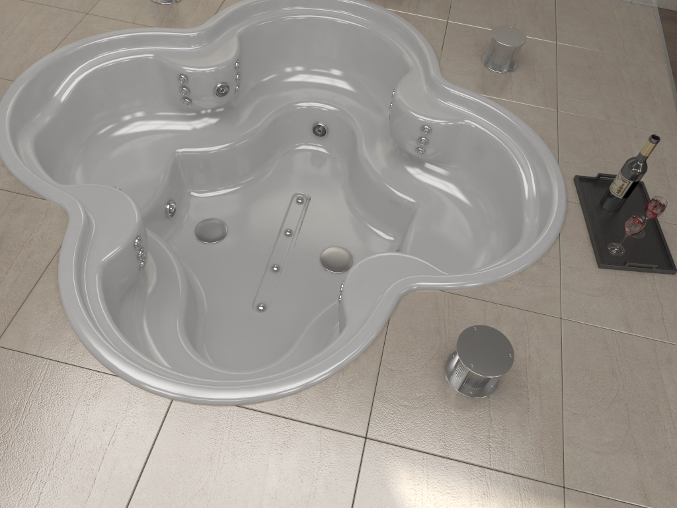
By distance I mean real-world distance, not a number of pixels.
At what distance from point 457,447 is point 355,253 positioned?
1.28m

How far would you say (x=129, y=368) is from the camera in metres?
1.51

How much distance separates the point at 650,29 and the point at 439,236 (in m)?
1.51

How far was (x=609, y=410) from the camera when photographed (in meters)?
1.58

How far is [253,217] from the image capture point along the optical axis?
272 cm

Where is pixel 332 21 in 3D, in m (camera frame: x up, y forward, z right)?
(1.08, 2.73, -0.03)

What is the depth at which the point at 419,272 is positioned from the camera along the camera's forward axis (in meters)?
1.87

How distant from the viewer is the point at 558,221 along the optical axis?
1954 millimetres

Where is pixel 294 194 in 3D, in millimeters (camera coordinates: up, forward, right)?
(285, 2828, -212)

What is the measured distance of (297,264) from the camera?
2.57 metres

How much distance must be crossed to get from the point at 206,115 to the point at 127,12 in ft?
1.73

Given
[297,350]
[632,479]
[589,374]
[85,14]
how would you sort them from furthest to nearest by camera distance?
1. [85,14]
2. [297,350]
3. [589,374]
4. [632,479]

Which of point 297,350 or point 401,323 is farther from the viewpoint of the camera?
point 297,350

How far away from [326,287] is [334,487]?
1192mm

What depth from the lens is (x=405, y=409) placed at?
1529 millimetres

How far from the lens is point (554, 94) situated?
2417mm

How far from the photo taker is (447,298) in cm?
175

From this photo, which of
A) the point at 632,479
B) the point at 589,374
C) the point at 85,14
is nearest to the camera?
the point at 632,479

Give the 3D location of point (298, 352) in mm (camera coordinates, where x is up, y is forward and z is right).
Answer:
(-344, 2041, -139)

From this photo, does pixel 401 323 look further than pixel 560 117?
No

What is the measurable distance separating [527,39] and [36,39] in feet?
6.87

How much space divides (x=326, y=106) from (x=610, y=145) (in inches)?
51.4
